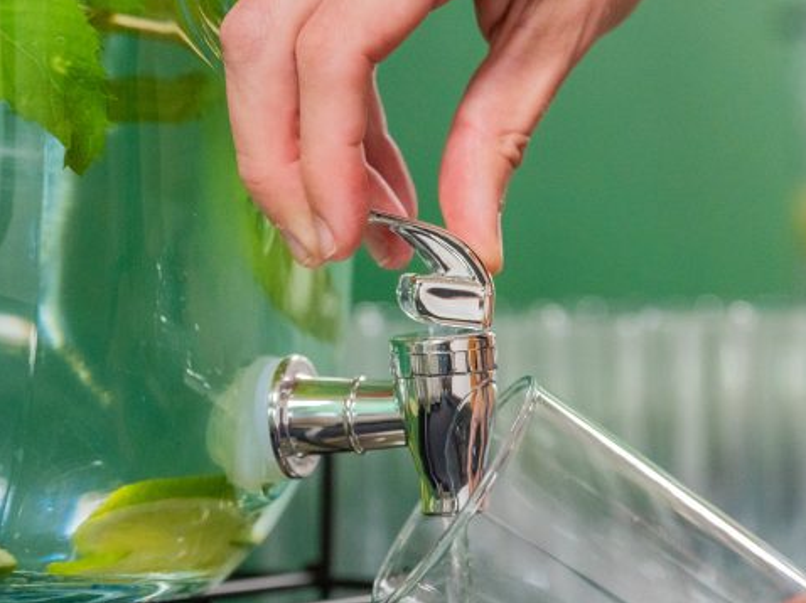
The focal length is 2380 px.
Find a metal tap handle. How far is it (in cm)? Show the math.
Location: (447, 278)
Edge pixels: (381, 211), (483, 329)
Apparent size = √((483 − 381)² + (329 − 211)²) = 156 px
Real size ≈ 3.7 cm
Distance = focal length × real size / apparent size = 2380 × 3.7 / 156 = 56.4 cm
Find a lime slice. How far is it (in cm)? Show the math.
Location: (162, 531)
Edge pixels: (48, 566), (248, 517)
Apparent size = √((248 − 48)² + (566 − 517)²) = 206 px
Real size ≈ 5.0 cm
Distance = focal length × real size / apparent size = 2380 × 5.0 / 206 = 57.8 cm
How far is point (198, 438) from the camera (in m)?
0.58
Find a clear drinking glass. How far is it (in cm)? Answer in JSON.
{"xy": [601, 592], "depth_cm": 56.6}
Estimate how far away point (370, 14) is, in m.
0.59
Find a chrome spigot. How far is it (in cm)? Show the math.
Location: (392, 406)
Edge pixels: (236, 480), (493, 305)
Apparent size = √((493 − 236)² + (480 − 305)²) = 311 px
Real size ≈ 7.5 cm
Distance = focal length × real size / apparent size = 2380 × 7.5 / 311 = 57.4 cm
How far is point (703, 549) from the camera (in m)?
0.58
